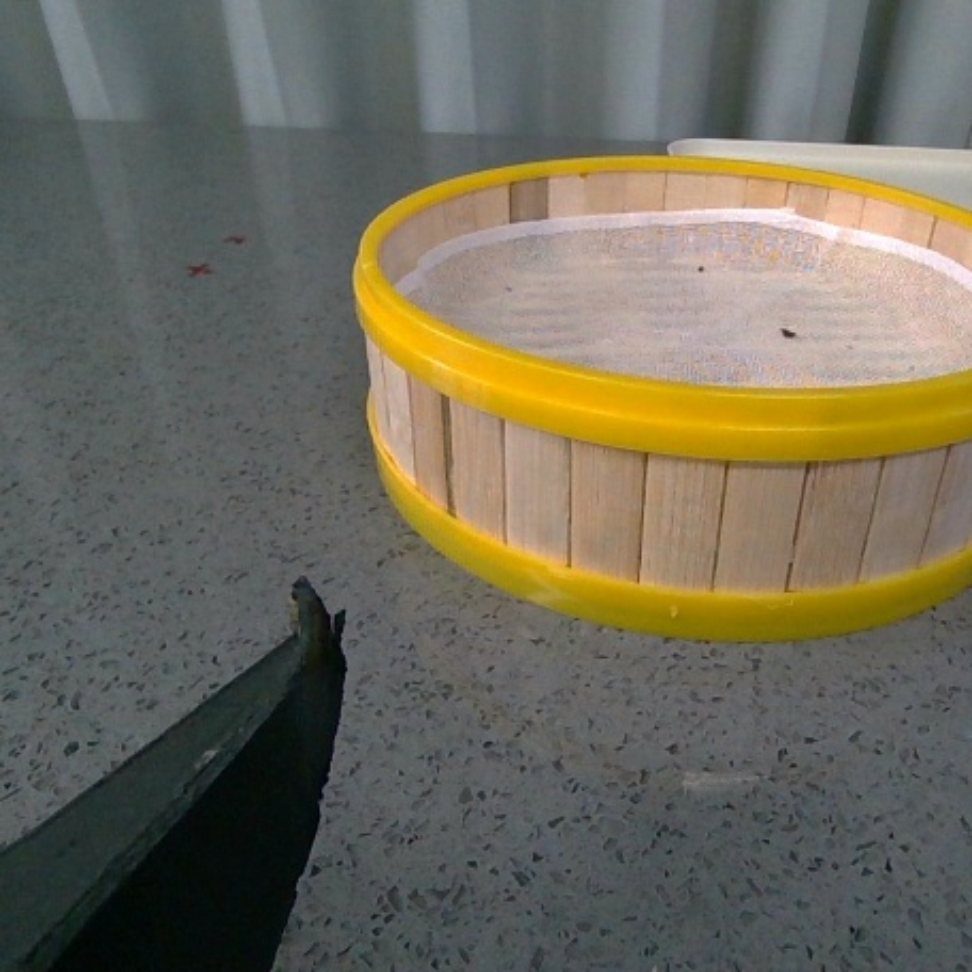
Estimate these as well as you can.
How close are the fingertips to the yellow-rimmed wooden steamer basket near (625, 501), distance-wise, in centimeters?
approximately 9.2 cm
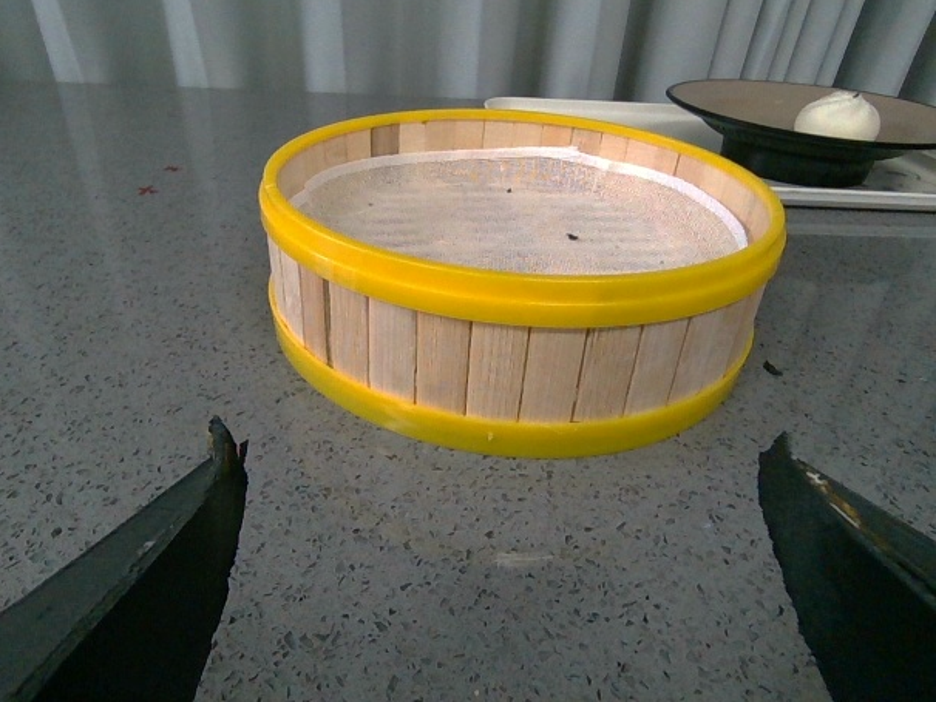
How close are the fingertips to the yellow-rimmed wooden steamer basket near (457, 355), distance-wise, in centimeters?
approximately 9.3 cm
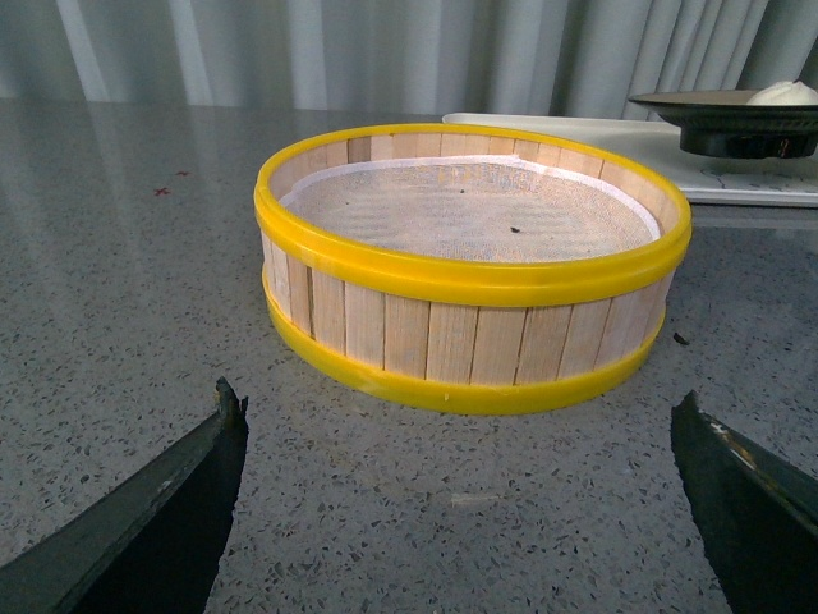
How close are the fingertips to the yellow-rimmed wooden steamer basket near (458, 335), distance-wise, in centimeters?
approximately 9.0 cm
